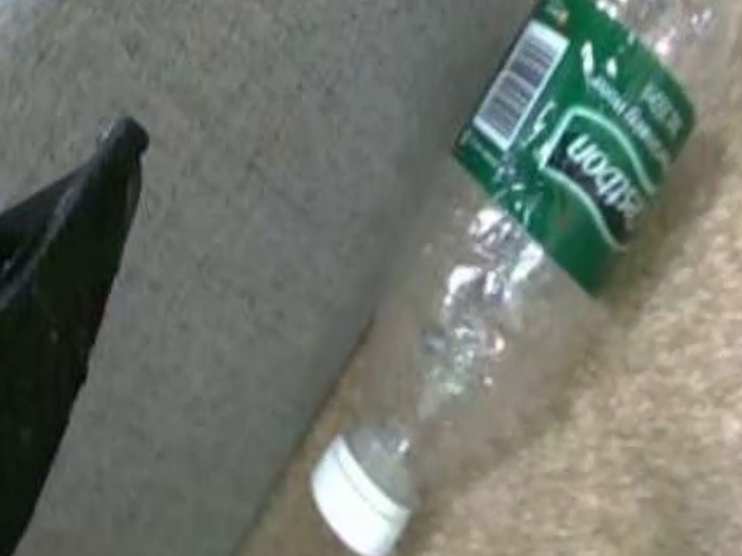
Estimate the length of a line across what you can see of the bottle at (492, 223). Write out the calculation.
True size ≈ 5.8 cm
Opposite edges: (429, 192), (605, 280)
Apparent size = √((605 - 429)² + (280 - 192)²) = 197 px
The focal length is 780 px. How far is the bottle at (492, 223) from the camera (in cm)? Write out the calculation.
Distance = focal length × true size / apparent size = 780 × 5.8 / 197 = 23.0 cm
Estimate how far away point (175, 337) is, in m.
0.24
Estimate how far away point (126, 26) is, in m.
0.19
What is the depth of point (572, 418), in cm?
25.5
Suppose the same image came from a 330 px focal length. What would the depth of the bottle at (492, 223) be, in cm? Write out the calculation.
Distance = focal length × true size / apparent size = 330 × 5.8 / 197 = 9.7 cm
